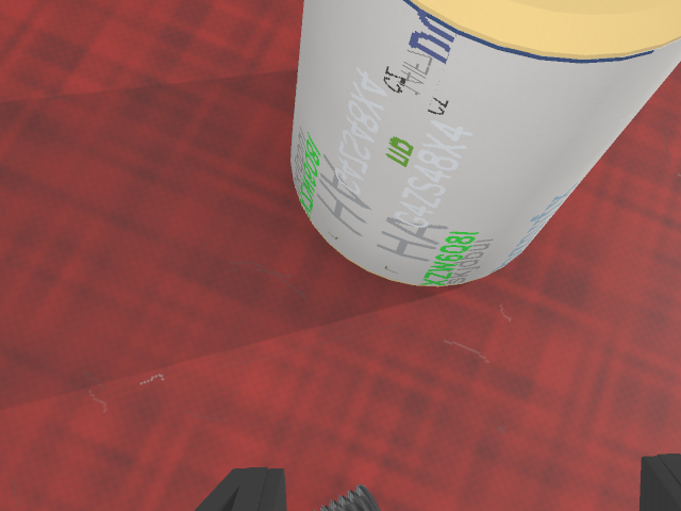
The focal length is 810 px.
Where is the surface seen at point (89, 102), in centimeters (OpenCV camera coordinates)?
(-6.9, -4.2, 22.6)

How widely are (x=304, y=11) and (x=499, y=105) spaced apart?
51 mm

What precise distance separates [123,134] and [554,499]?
5.83 inches

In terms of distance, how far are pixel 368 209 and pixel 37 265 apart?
88 mm

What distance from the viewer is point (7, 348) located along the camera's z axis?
0.199 meters

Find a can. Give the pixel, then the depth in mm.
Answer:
[467,119], 136 mm

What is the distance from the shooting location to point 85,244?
210 millimetres

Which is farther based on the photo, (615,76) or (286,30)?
(286,30)

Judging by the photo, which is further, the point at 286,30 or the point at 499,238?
the point at 286,30

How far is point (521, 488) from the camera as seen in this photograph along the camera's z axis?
198 millimetres

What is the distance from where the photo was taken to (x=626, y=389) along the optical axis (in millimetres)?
210

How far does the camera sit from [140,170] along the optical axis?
0.720 ft

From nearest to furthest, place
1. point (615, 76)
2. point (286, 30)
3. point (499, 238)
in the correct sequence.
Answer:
point (615, 76)
point (499, 238)
point (286, 30)

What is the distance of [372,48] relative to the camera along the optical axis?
13.4 cm

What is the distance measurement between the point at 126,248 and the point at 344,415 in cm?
7.1

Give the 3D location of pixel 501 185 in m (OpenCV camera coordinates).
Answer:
(0.031, -0.014, 0.156)

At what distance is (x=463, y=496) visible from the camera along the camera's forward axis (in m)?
0.196

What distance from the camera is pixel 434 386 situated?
20.6 centimetres
